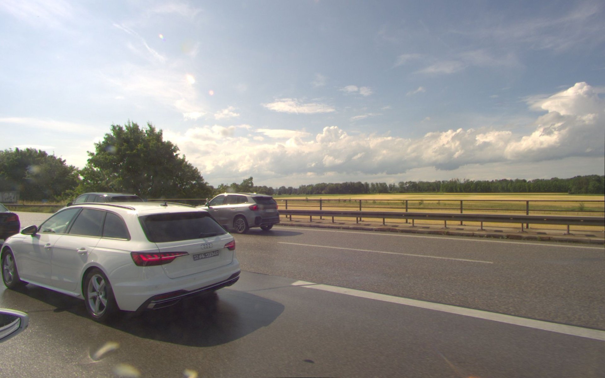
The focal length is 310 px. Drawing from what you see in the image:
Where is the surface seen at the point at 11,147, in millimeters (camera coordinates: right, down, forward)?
(-45335, -7110, 48174)

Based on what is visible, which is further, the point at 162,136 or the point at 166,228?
the point at 162,136

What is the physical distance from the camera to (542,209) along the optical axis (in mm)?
11963

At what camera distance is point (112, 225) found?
13.0 ft

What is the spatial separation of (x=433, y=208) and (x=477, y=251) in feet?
19.4

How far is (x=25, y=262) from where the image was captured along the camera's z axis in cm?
481

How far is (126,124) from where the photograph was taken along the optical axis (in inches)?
1312

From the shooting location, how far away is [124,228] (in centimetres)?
383

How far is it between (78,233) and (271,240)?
6438 millimetres

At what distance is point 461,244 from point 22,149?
60651 millimetres

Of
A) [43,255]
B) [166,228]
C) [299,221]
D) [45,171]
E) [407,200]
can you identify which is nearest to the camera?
[166,228]

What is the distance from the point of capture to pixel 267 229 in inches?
542

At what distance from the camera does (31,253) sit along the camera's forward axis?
15.4 feet

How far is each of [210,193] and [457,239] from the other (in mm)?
32346

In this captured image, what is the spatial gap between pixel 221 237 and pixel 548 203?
42.8 ft

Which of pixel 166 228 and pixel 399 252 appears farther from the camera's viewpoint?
pixel 399 252

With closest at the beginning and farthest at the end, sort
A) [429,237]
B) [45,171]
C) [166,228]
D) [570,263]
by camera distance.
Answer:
[166,228], [570,263], [429,237], [45,171]

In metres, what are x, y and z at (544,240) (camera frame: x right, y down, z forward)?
(8.29, 1.51, 10.61)

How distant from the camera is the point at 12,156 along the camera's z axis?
45.3m

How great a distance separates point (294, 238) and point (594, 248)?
29.5 feet

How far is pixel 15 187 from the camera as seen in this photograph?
45.9 metres

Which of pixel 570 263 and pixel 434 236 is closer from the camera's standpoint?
pixel 570 263

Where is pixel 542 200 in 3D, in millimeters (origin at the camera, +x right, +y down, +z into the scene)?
(9301, 226, 12009)
